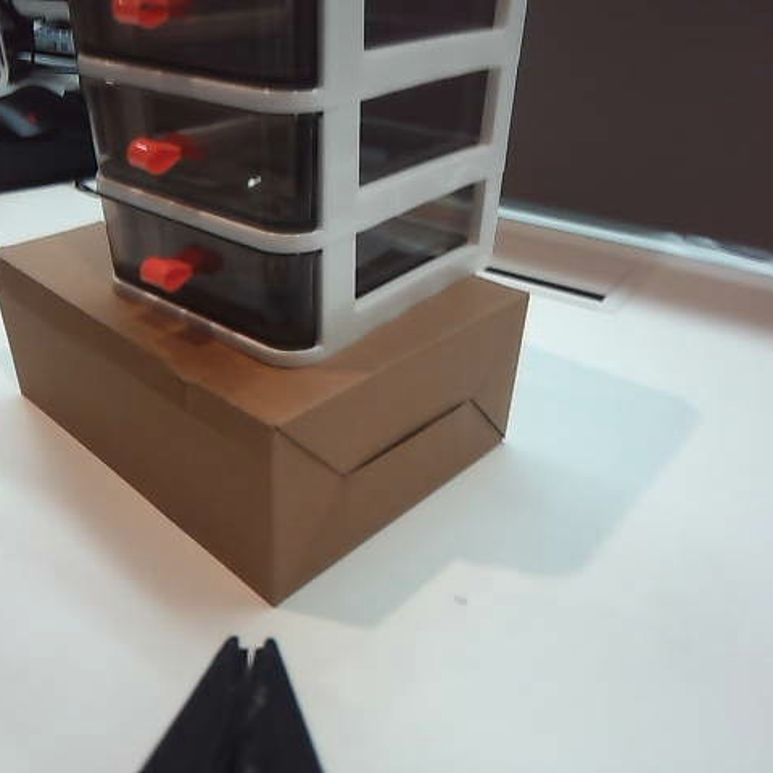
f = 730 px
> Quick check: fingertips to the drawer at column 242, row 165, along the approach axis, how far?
21.8 cm.
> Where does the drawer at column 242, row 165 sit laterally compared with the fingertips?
2.6 cm to the left.
